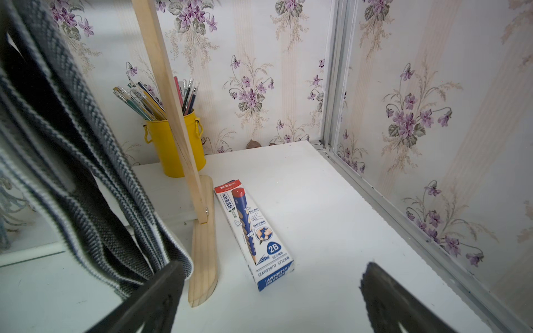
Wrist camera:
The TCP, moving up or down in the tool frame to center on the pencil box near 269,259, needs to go 4 inches down.
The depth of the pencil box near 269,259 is 9 inches.
